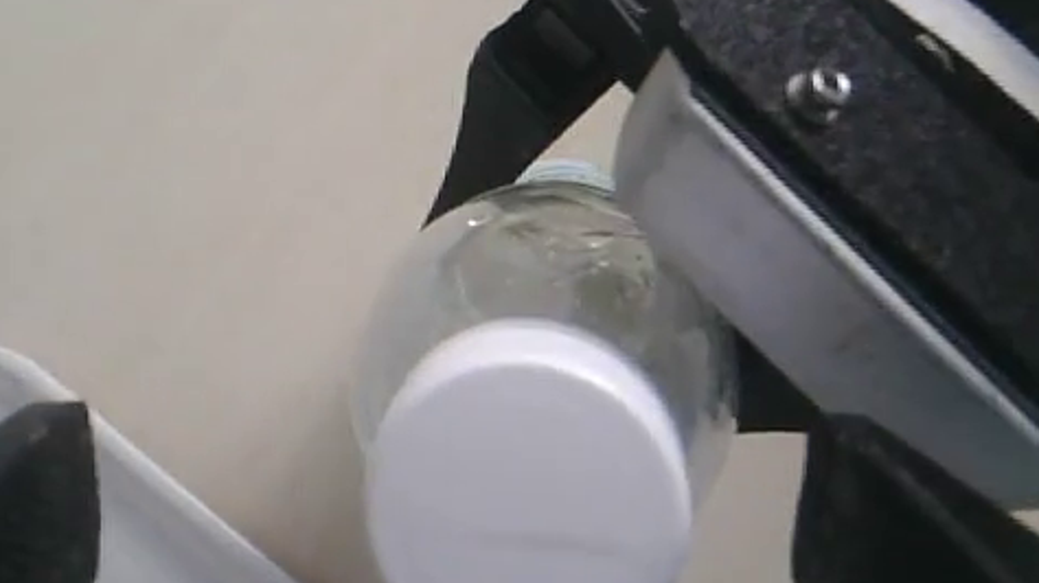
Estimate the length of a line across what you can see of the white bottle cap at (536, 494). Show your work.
Physical size ≈ 3.8 cm
Edges: (367, 494), (689, 494)
Size in the image = 689 - 367 = 322 px
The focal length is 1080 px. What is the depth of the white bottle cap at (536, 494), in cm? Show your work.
Depth = focal length · physical size / size in the image = 1080 · 3.8 / 322 = 12.7 cm
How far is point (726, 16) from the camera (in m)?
0.132
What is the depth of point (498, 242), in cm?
18.1
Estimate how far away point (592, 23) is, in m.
0.208
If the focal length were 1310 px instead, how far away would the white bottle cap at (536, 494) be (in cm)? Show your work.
Depth = focal length · physical size / size in the image = 1310 · 3.8 / 322 = 15.5 cm
